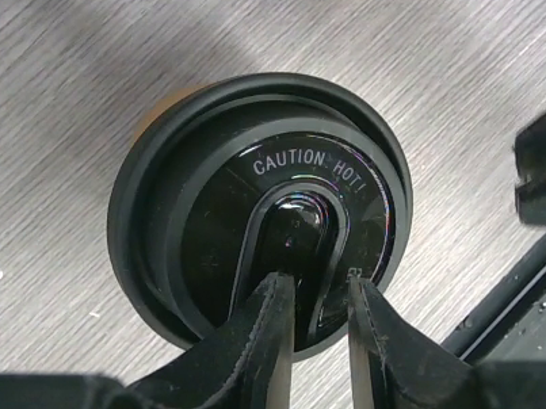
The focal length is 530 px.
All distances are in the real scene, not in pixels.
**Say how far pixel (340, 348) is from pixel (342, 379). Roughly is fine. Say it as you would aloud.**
Two centimetres.

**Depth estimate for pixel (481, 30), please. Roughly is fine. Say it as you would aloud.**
Twenty-seven centimetres.

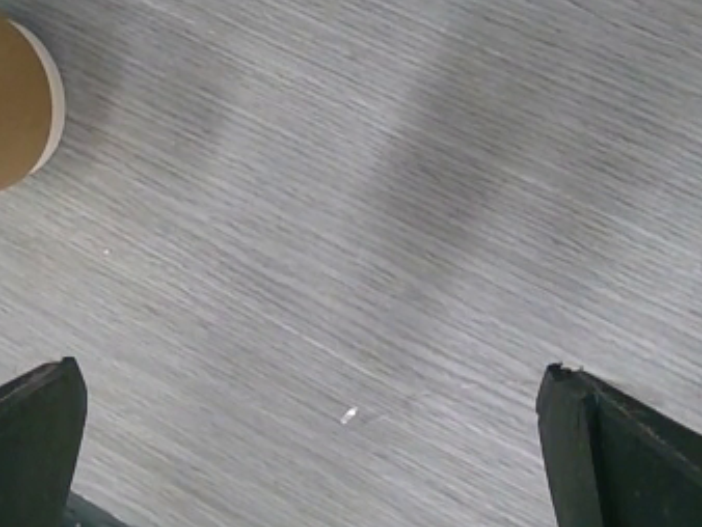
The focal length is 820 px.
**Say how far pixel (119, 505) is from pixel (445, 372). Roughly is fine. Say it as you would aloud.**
Fifteen centimetres.

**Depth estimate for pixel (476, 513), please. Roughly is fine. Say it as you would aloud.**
Twenty-nine centimetres.

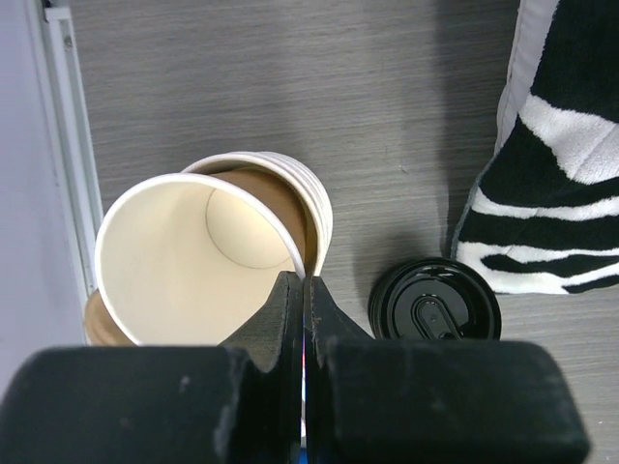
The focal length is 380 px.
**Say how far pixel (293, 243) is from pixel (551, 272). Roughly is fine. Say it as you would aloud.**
Twenty-seven centimetres.

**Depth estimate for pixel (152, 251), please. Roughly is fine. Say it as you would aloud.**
Eighteen centimetres.

